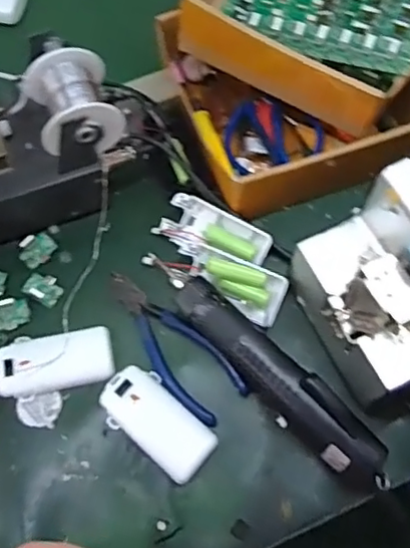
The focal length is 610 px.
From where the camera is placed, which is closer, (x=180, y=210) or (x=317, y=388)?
(x=317, y=388)

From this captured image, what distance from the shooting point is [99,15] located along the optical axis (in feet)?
2.384

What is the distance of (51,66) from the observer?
0.479 m

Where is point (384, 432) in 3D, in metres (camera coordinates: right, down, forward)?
(0.140, 0.121, 0.497)

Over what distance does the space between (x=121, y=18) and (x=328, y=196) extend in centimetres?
37.6

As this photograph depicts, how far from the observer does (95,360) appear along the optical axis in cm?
50.5

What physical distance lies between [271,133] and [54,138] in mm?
212

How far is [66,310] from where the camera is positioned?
1.690 feet

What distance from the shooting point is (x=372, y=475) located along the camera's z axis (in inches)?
18.19

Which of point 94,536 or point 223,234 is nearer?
point 94,536

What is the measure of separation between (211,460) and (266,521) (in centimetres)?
5.8

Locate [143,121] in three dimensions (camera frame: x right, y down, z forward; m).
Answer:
(-0.060, -0.151, 0.589)

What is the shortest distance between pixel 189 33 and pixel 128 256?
0.207m

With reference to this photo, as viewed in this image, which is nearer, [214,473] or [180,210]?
[214,473]

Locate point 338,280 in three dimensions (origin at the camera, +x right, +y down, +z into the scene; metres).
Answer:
(0.097, 0.003, 0.455)

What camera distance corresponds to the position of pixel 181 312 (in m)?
0.500

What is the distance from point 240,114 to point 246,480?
0.322 meters

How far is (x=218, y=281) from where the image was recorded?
1.720 ft

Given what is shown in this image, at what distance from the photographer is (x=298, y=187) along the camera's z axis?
0.568m

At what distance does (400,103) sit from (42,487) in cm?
43.6

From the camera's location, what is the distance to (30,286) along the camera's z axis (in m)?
0.530
